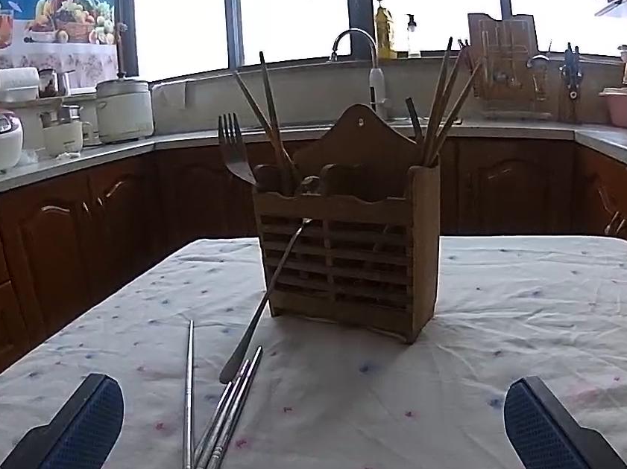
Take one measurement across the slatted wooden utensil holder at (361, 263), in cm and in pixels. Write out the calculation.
True size ≈ 17.3 cm
Edge pixels: (341, 322), (351, 107)
Size in the image = √((351 - 341)² + (322 - 107)²) = 215 px
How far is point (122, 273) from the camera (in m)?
1.359
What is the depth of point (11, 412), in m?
0.258
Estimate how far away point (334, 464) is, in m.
0.215
